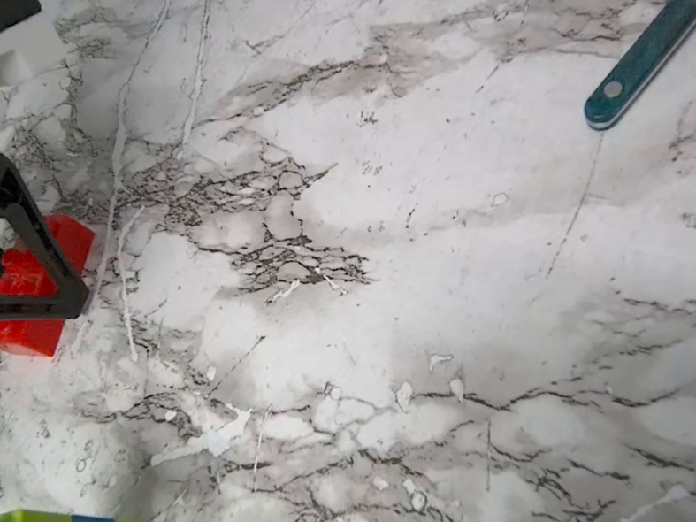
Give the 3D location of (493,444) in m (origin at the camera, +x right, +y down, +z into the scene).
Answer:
(0.047, 0.055, 0.185)

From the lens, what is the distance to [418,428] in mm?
198

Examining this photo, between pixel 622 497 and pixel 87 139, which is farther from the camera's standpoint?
pixel 87 139

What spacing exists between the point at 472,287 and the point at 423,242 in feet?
0.091

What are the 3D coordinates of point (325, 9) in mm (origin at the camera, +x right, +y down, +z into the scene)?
(-10, -119, 312)

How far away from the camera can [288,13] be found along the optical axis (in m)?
0.324

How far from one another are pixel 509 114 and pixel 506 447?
12.0 cm

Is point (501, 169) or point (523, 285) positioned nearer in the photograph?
point (523, 285)

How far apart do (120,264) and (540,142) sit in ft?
0.679

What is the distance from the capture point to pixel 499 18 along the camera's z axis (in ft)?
0.845

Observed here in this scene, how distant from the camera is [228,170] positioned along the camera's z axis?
29.6 cm

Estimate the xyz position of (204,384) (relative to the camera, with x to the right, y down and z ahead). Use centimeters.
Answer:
(-5.9, 4.8, 24.8)

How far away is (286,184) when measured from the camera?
274 millimetres

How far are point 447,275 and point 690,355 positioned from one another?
8.3 cm

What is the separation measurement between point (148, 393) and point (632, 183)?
0.684ft

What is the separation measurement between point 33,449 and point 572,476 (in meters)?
0.238

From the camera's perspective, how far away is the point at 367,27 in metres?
0.292

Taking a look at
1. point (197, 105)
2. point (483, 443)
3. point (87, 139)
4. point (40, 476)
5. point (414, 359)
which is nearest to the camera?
point (483, 443)

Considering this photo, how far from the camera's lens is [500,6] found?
25.9 cm

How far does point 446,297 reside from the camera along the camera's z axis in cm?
21.4

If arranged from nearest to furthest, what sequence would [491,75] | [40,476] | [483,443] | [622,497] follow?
[622,497], [483,443], [491,75], [40,476]

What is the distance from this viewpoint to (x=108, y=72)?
0.382 m

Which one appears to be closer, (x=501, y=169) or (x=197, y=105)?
(x=501, y=169)
